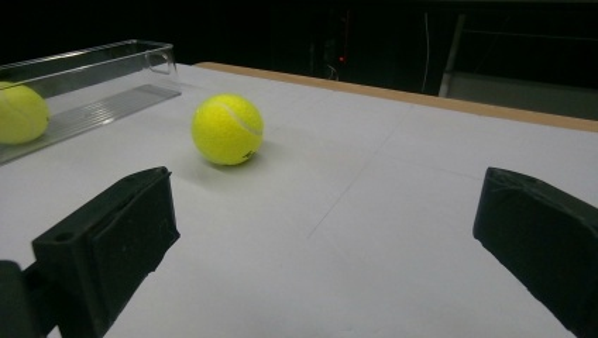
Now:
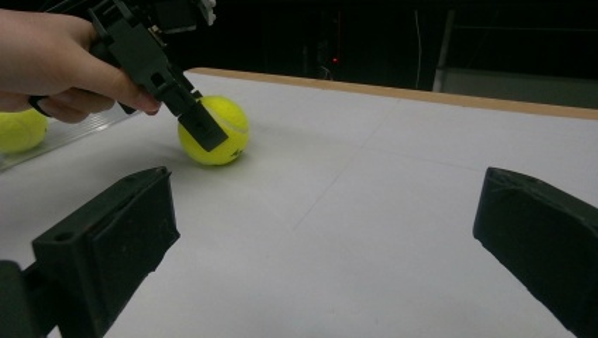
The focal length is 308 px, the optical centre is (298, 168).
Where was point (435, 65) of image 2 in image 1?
[442, 69]
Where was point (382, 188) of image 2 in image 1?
[400, 197]
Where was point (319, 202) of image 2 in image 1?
[335, 210]
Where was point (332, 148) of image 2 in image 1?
[346, 153]
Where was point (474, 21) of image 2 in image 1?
[484, 26]
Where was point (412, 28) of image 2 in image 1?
[421, 31]
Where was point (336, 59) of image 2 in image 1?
[342, 59]
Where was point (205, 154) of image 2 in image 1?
[216, 153]
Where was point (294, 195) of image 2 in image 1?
[308, 201]
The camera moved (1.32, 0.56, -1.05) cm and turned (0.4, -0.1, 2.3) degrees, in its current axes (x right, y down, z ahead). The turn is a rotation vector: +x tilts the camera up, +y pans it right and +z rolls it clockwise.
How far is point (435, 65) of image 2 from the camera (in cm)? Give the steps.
Same point in image 1: (442, 69)
Lens distortion: small
Without the rotation = (442, 69) rotated by (-0.4, 0.1, -2.3) degrees = (438, 66)
Parallax in x = 438 - 435 = 3 px, too small to triangulate
Estimated depth: about 144.3 cm
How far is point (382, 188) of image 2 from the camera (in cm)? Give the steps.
Same point in image 1: (400, 197)
Lens distortion: small
Without the rotation = (400, 197) rotated by (-0.4, 0.1, -2.3) degrees = (402, 195)
Parallax in x = 402 - 382 = 20 px
Pixels from centre = 402 - 298 = 104 px
Depth = (focal length * move right - pixels from centre * move ahead) / parallax = (308 * 1.32 - 104 * (-1.05)) / 20 = (406.56 - (-109.2)) / 20 = 515.76 / 20 = 25.8 cm
